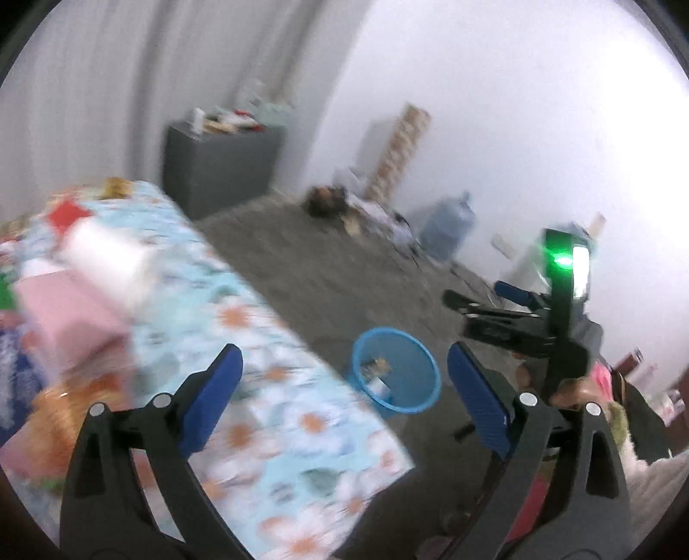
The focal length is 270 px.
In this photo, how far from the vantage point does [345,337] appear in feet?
2.965

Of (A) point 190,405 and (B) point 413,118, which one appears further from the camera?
(B) point 413,118

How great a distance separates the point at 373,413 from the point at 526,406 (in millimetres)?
204

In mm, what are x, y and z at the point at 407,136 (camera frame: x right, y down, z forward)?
(360, -796, 1367)

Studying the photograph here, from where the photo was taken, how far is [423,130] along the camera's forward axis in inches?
53.21

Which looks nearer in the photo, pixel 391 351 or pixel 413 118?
pixel 391 351

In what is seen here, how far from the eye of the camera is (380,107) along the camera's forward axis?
1530mm

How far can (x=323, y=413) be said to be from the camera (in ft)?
0.679

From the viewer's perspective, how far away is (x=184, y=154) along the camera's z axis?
853mm

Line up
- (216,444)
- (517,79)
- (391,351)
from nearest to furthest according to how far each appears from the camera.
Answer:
(216,444) < (391,351) < (517,79)

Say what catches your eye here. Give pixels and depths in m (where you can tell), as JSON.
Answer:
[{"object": "pink box", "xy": [64, 314]}, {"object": "orange packet", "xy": [56, 426]}, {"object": "bed", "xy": [275, 378], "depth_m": 0.217}]

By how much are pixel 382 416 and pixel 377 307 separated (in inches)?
21.02

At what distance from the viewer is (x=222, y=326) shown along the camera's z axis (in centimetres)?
23.3

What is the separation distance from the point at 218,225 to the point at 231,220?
0.277 feet

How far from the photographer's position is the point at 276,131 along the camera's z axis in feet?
3.747

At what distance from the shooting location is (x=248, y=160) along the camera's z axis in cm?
111.6

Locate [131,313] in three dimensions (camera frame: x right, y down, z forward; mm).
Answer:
(-209, 40, 193)

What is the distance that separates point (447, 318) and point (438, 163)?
0.963 meters
